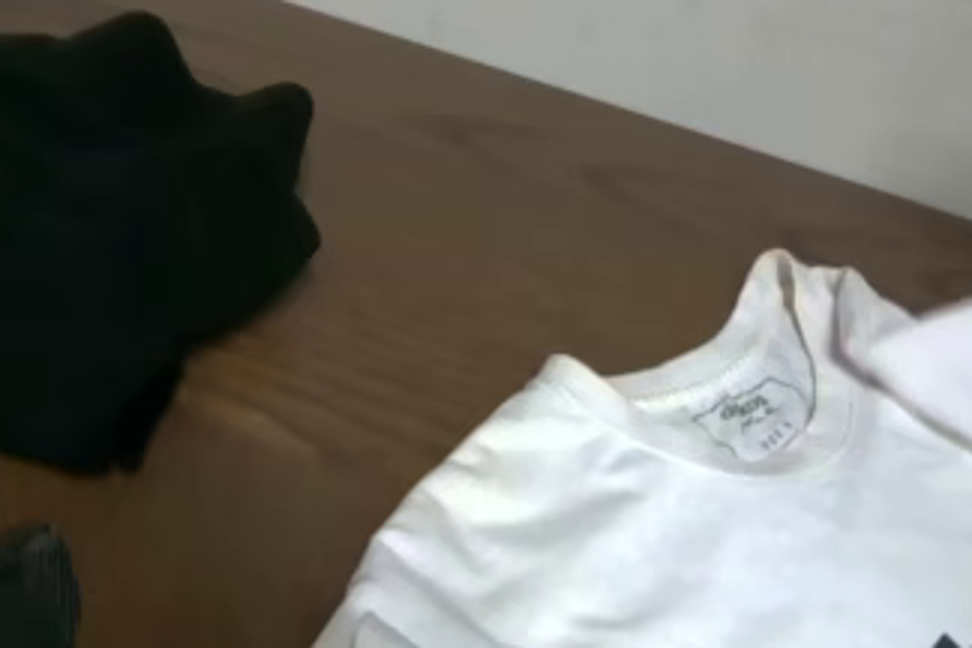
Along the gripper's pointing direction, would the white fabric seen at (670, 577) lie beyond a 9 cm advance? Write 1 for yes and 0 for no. 1
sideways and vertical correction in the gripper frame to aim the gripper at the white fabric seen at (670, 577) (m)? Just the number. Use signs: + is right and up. [0.042, -0.161]
